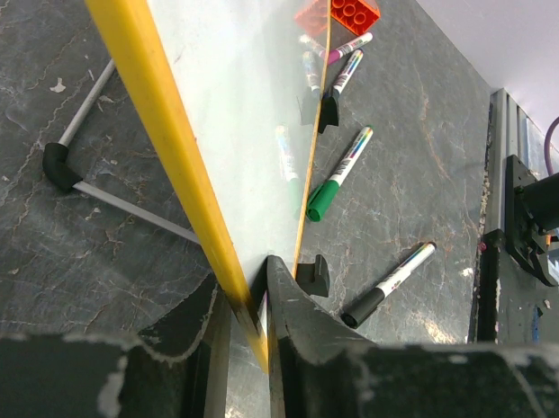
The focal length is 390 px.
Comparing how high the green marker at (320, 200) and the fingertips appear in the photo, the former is higher.
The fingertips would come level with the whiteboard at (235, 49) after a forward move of 0.5 cm.
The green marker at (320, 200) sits 14.5 cm from the gripper's fingertips.
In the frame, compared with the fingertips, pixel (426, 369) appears lower.
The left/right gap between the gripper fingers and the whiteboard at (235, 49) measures 0.2 cm left.
